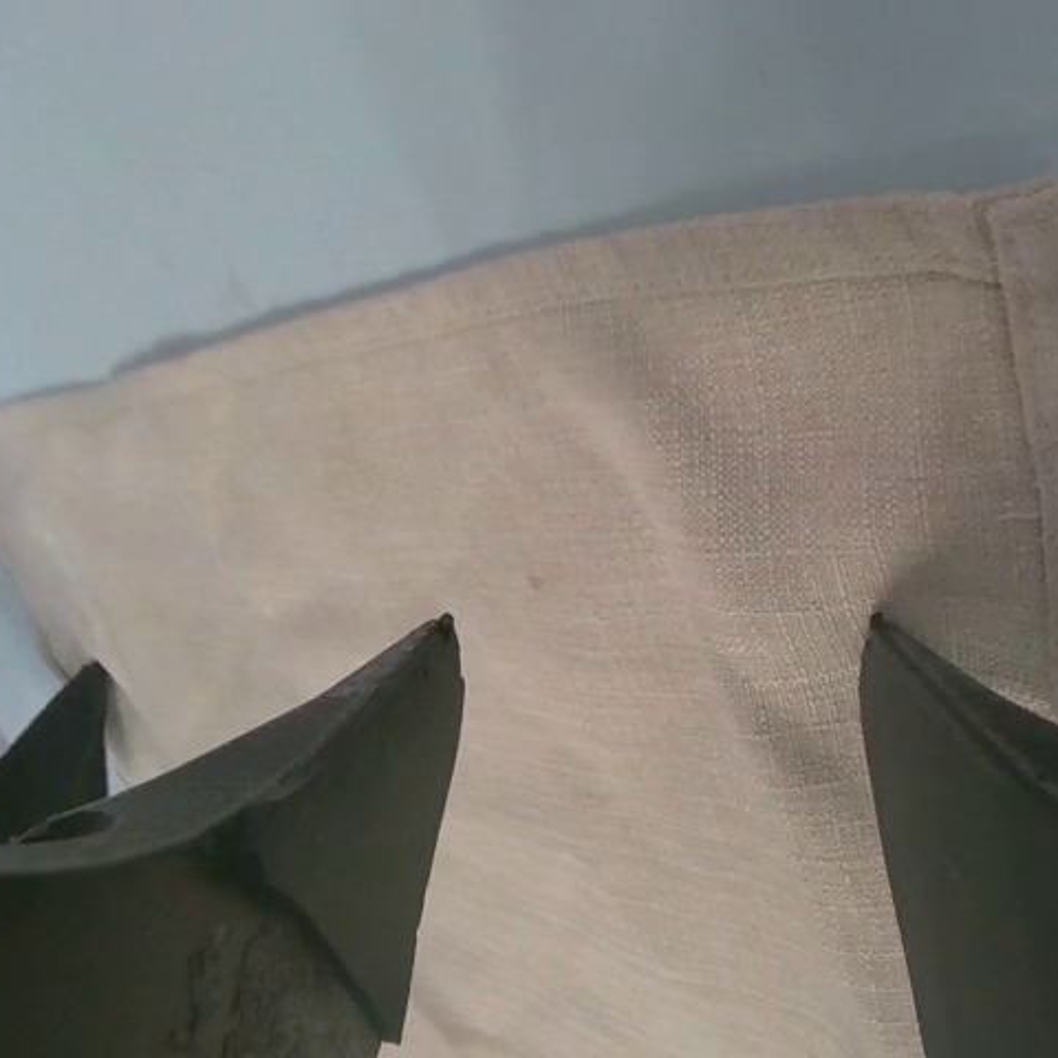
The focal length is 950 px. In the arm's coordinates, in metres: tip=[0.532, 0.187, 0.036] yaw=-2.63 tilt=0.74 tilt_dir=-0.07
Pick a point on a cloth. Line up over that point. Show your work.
Cloth: pixel (673, 441)
Where the gripper would land: (732, 583)
Gap right in the image ≈ -0.013 m
Gap up in the image ≈ 0.022 m
Image right, in the arm's axes = (cos(yaw), sin(yaw)) = (cos(-2.63), sin(-2.63)) = (-0.872, -0.490)
Image up, in the arm's axes = (-sin(yaw), cos(yaw)) = (0.490, -0.872)
Move = gap right × image right + gap up × image up = -0.013 × (-0.872, -0.490) + 0.022 × (0.490, -0.872) = (0.022, -0.013) m
New position = tip + move = (0.532, 0.187) + (0.022, -0.013) = (0.554, 0.174) m
Distance to move = √(0.022² + (-0.013)²) = 0.026 m
Lined up before moving (within 0.02 m)? 0.026 ≥ 0.02, so no
